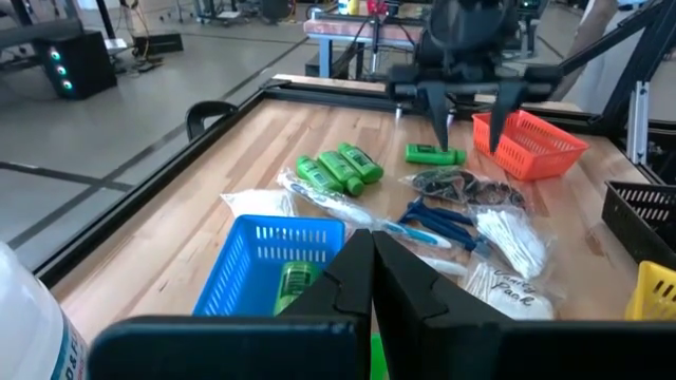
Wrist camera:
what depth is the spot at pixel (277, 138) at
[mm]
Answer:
Maybe 645 millimeters.
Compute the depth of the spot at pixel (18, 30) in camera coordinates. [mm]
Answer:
2959 millimeters.
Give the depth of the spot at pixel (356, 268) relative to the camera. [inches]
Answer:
I'd estimate 3.0 inches.
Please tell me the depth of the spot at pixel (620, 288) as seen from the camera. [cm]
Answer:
Depth: 36.8 centimeters.
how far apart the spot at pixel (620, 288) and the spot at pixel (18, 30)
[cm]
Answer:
432.7 centimeters
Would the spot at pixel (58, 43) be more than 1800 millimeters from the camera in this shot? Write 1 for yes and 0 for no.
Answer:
1
